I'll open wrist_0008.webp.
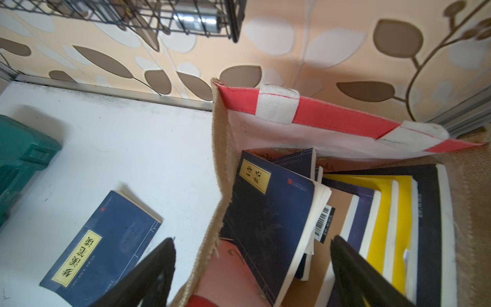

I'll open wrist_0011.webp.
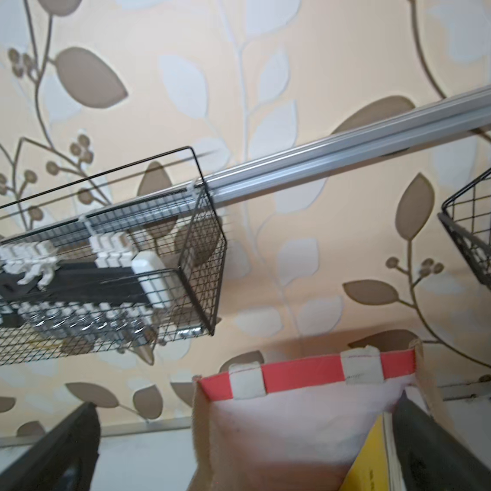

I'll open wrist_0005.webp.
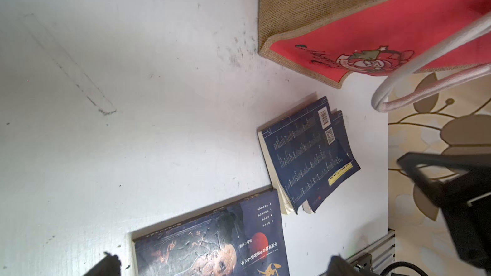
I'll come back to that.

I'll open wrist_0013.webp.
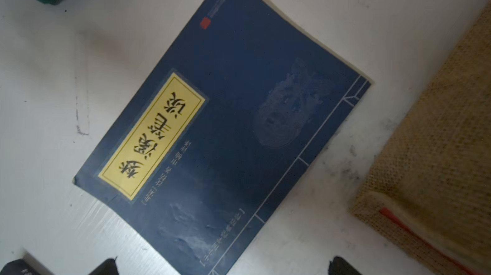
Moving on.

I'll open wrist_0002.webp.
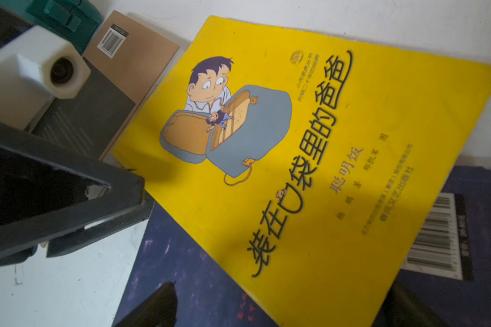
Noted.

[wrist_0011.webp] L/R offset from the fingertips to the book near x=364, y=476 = 5.1 inches to the right
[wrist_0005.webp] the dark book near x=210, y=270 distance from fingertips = 6.8 inches
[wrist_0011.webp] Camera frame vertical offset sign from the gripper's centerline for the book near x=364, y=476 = Down
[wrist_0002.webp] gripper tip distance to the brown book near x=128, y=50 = 10.6 inches
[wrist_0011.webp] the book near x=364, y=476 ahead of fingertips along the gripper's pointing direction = 4.5 inches
